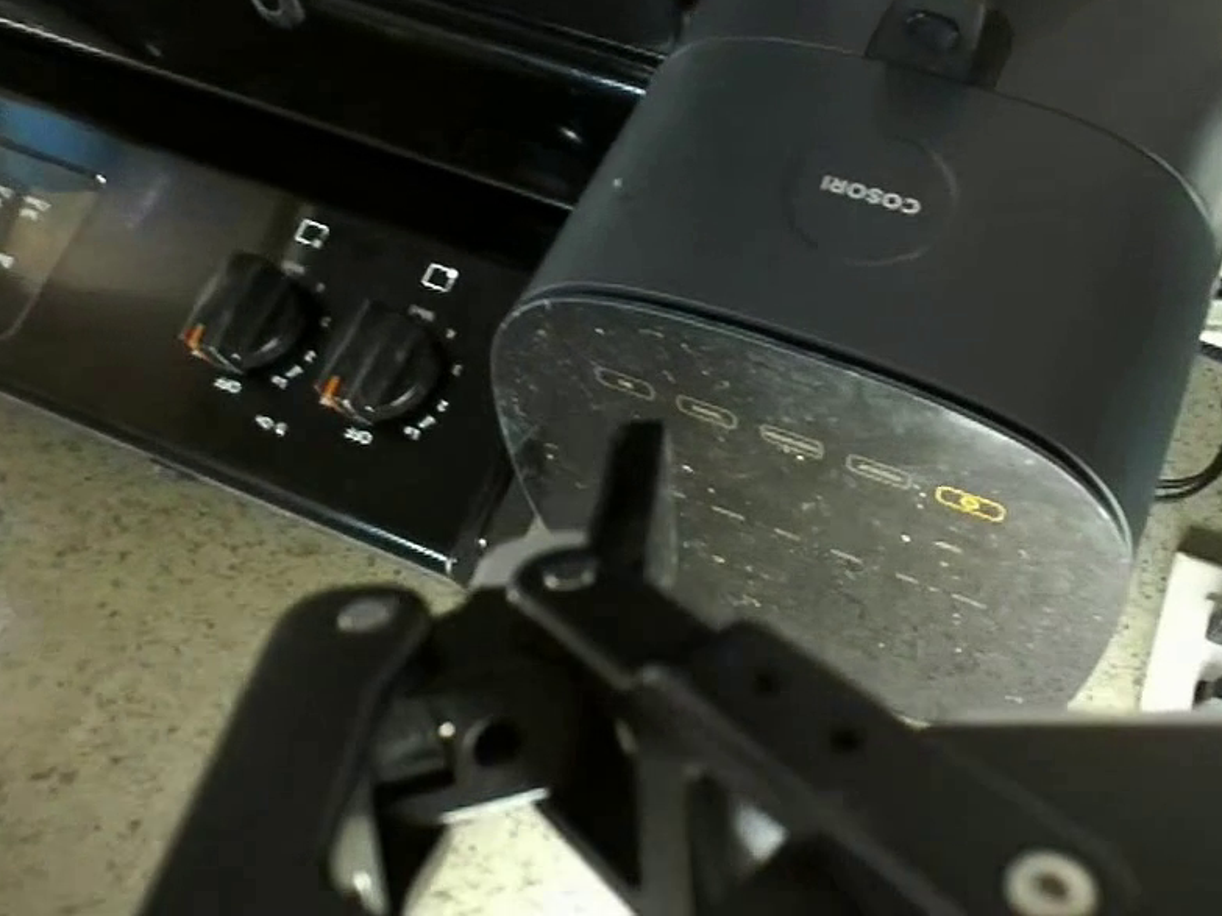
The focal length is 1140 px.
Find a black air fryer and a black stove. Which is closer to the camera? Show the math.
Black air fryer: pixel (882, 270), depth ≈ 37.2 cm
Black stove: pixel (181, 169), depth ≈ 58.8 cm
Comparison: 37.2 < 58.8
Closer: black air fryer
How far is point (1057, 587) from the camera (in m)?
0.399
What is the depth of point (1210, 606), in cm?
60.0
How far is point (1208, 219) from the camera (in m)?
0.434
